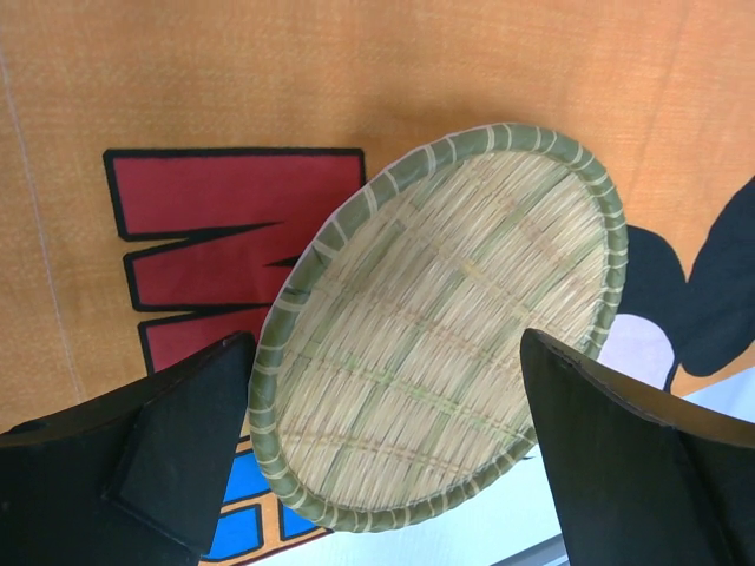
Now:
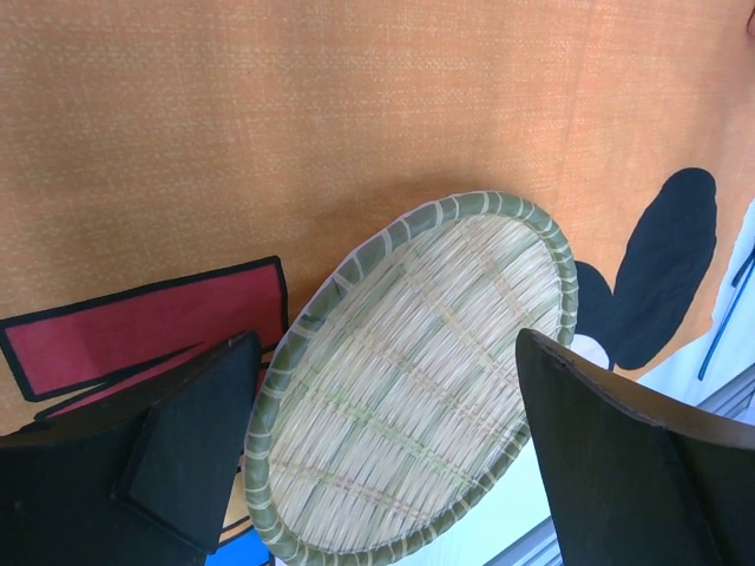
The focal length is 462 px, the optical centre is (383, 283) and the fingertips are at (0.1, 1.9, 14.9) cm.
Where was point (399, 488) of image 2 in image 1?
[434, 446]
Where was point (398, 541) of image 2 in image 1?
[437, 497]
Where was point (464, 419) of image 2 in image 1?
[501, 373]
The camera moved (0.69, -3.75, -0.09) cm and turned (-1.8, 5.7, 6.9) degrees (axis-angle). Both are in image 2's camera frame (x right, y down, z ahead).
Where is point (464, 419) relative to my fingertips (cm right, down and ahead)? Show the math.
Match in image 1: (501, 373)
Lens distortion: small
Without the rotation = (501, 373) rotated by (1.8, -5.7, -6.9) degrees = (461, 345)
Disparity in y = 345 - 419 = -74 px
Pixels from centre = 345 - 283 = 62 px
Depth = (focal length * move down - pixels from centre * move ahead) / disparity = (462 * (-3.75) - 62 * (-0.09)) / (-74) = (-1732.5 - (-5.58)) / (-74) = -1726.92 / (-74) = 23.3 cm
Right of the camera = (x - centre x) * depth / focal length = (464 - 383) * 23.3 / 462 = 4.1 cm
Down from the camera = (y - centre y) * depth / focal length = (419 - 283) * 23.3 / 462 = 6.9 cm
From the fingertips = (right, down, depth) - fingertips = (4.1, 6.9, 23.3) - (0.1, 1.9, 14.9) = (4.0, 5.0, 8.4) cm
If I closed now, would that point be between the fingertips? no
